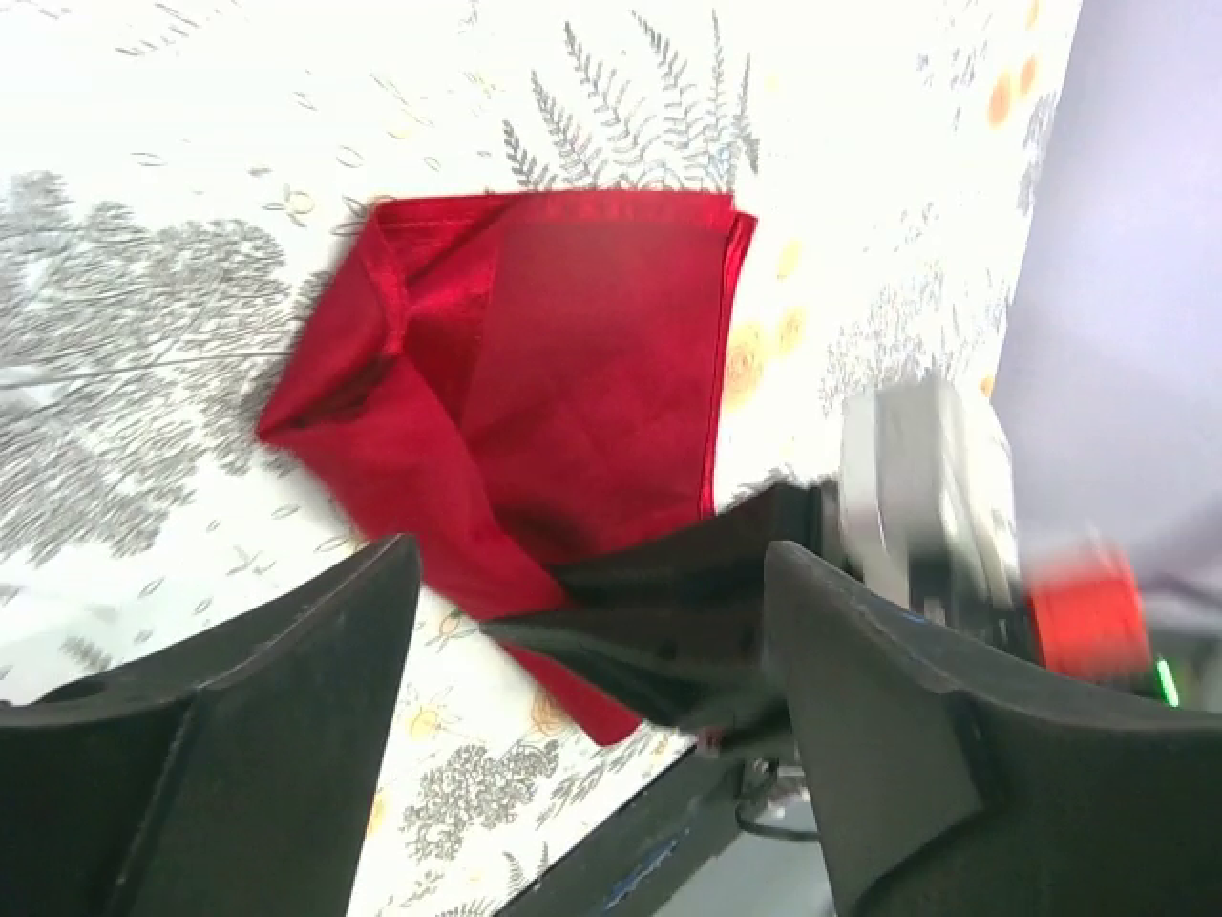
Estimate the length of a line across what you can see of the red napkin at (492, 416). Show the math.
Real size: about 13.7 cm
Edge pixels: (464, 608), (525, 196)
Size in pixels = sqrt((525 - 464)^2 + (608 - 196)^2) = 416 px
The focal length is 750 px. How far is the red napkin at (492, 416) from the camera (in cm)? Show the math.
Distance from the camera = focal length * real size / size in pixels = 750 * 13.7 / 416 = 24.7 cm
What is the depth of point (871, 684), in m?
0.09
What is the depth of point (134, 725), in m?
0.06
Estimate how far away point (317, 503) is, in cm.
22.3
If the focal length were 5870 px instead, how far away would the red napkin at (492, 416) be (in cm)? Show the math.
Distance from the camera = focal length * real size / size in pixels = 5870 * 13.7 / 416 = 193.3 cm
